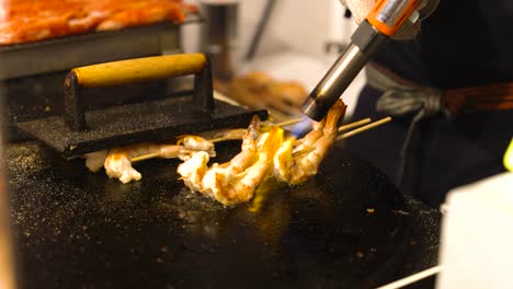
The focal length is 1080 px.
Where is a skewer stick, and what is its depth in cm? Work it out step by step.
Location: (216, 140)
Opposite edges: (130, 160), (299, 118)
Span in the image = √((299 - 130)² + (160 - 118)²) = 174 px
Actual span ≈ 13.5 cm
Depth = focal length · actual span / span in the image = 1080 · 13.5 / 174 = 83.8 cm
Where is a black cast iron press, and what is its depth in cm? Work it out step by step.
Location: (135, 115)
Opposite edges: (16, 124), (264, 111)
Span in the image = √((264 - 16)² + (124 - 111)²) = 248 px
Actual span ≈ 19.5 cm
Depth = focal length · actual span / span in the image = 1080 · 19.5 / 248 = 84.9 cm
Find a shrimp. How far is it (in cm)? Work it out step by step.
Location: (164, 151)
Opposite edges: (104, 166), (213, 143)
Span in the image = √((213 - 104)² + (166 - 143)²) = 111 px
Actual span ≈ 8.5 cm
Depth = focal length · actual span / span in the image = 1080 · 8.5 / 111 = 82.7 cm
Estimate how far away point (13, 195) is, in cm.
79.4
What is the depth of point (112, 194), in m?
0.797
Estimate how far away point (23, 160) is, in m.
0.857
